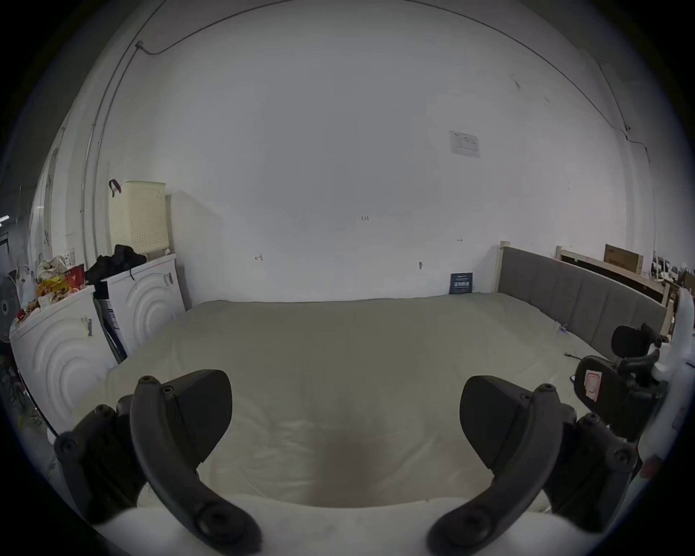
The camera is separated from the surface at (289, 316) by 980 millimetres.
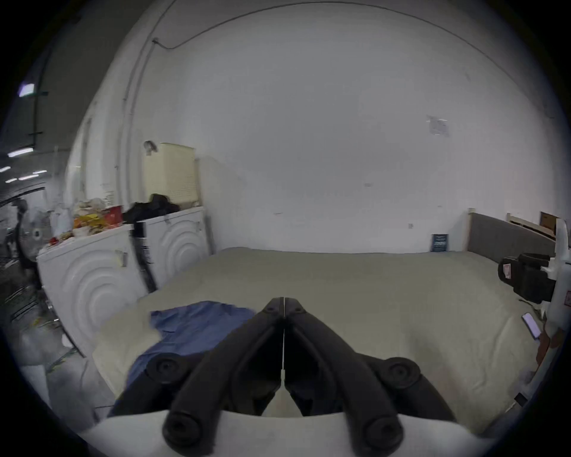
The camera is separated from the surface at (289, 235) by 1244 millimetres.
